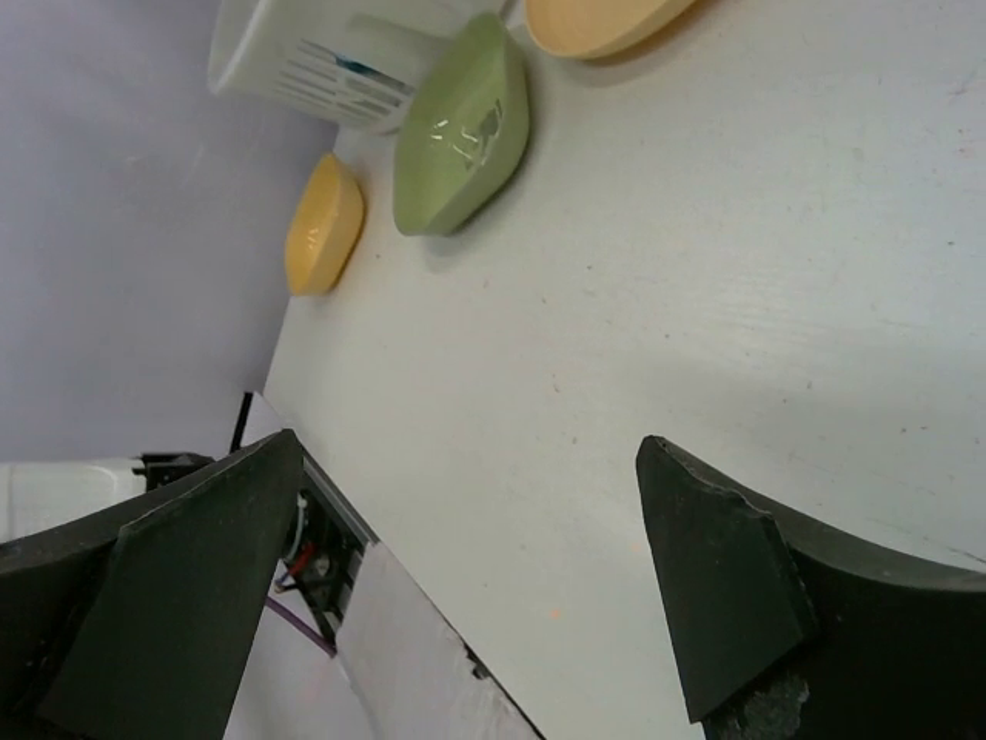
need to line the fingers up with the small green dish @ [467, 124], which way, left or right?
Left
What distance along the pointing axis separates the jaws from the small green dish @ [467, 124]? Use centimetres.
36.7 centimetres
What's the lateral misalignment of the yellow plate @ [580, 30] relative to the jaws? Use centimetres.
5.7 centimetres to the right
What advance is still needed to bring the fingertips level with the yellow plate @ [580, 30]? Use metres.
0.318 metres
